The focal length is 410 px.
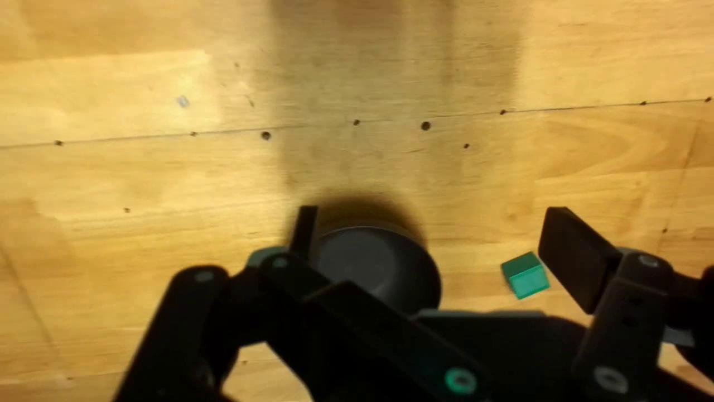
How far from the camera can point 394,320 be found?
0.276 feet

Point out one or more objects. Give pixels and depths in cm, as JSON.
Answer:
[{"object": "small light scrap", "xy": [182, 101], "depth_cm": 39.4}]

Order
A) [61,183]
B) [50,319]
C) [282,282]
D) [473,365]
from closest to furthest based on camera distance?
[473,365] → [282,282] → [61,183] → [50,319]

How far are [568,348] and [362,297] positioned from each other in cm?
4.4

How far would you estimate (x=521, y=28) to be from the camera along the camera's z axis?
1.253ft

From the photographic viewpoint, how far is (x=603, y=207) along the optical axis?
0.451 metres

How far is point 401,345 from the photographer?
0.245ft

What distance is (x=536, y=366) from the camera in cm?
8.0

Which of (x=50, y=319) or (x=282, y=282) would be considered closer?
(x=282, y=282)

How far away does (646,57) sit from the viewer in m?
0.397

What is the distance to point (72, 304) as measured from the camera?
473 millimetres

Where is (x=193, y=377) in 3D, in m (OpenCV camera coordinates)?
(-0.030, 0.032, 0.075)

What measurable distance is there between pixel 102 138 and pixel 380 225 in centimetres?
28.7

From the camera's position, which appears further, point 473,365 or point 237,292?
point 237,292

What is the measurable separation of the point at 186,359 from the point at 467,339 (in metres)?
0.057

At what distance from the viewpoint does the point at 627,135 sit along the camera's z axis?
0.426 meters

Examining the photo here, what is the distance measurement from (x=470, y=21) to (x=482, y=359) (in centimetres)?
36.7

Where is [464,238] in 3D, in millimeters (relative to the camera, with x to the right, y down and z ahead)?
(120, 41, 464)
